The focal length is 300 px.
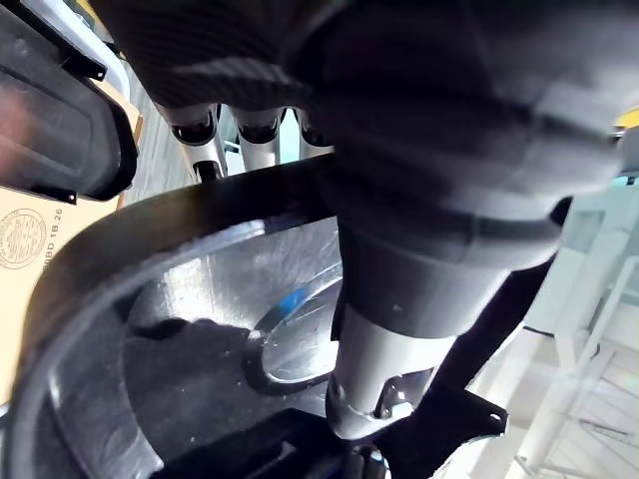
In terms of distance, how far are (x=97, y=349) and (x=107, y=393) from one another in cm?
2.8

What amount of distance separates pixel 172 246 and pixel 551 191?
0.084 meters

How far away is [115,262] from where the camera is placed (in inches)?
2.94

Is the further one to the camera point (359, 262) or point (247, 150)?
point (247, 150)

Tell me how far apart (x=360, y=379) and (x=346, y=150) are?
70mm

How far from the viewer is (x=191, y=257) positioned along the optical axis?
0.074 metres

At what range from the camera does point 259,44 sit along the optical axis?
0.064 meters

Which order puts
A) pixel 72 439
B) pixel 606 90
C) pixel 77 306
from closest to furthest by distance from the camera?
pixel 606 90 < pixel 77 306 < pixel 72 439

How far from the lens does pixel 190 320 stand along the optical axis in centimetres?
14.1

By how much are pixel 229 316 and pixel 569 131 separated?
0.473 ft

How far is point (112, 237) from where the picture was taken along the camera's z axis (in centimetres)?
8.2

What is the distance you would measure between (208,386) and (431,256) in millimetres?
156

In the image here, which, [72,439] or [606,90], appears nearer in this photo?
[606,90]

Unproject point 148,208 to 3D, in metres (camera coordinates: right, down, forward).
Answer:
(-0.051, -0.012, 0.087)

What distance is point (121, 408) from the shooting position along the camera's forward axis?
153 mm

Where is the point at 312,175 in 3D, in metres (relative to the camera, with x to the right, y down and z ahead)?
(-0.004, -0.023, 0.093)

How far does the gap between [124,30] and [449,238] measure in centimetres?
8.8

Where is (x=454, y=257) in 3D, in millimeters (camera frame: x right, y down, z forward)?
(27, 2, 63)

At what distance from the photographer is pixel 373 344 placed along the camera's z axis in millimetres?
84

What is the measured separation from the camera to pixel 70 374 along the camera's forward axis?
4.73 inches

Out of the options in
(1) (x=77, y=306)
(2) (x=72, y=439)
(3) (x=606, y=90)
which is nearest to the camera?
(3) (x=606, y=90)

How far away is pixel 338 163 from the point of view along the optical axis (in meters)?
0.070

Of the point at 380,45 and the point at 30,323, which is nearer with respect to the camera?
the point at 380,45
